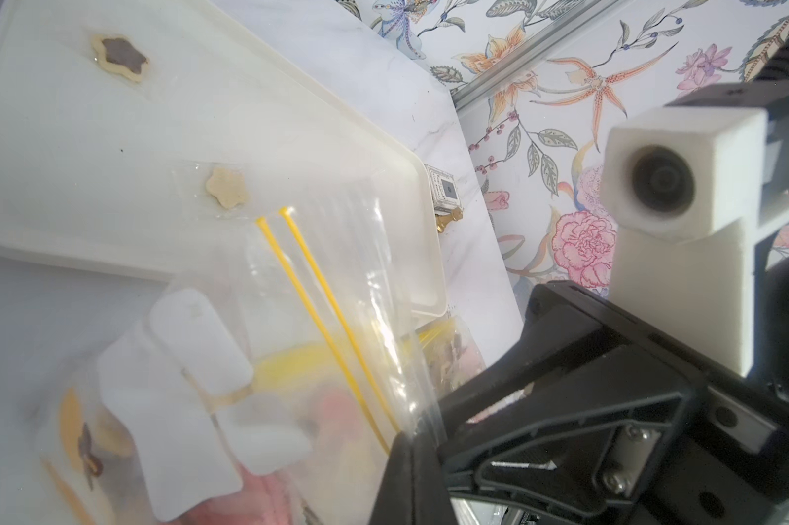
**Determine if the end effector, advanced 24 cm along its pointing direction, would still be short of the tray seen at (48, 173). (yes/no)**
No.

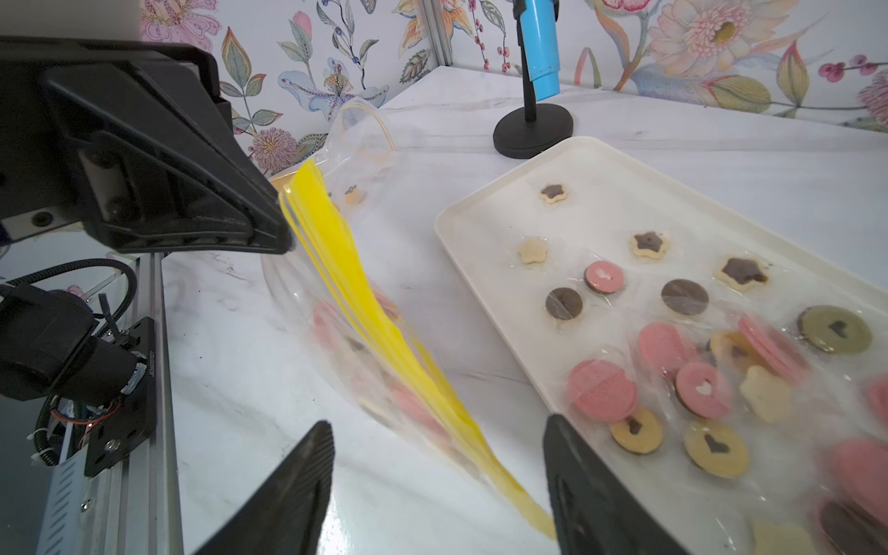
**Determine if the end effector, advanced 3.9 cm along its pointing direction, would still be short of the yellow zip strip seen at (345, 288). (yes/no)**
No.

